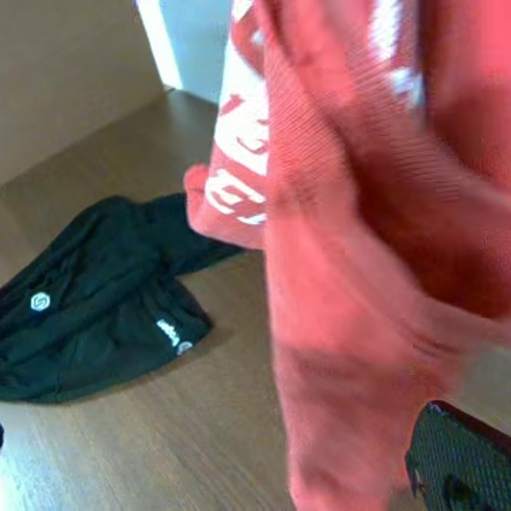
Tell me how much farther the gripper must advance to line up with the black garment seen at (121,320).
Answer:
Approximately 375 millimetres
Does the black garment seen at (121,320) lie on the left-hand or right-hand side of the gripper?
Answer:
Left
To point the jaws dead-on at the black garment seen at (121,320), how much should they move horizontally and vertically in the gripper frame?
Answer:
Left 98 millimetres, down 215 millimetres
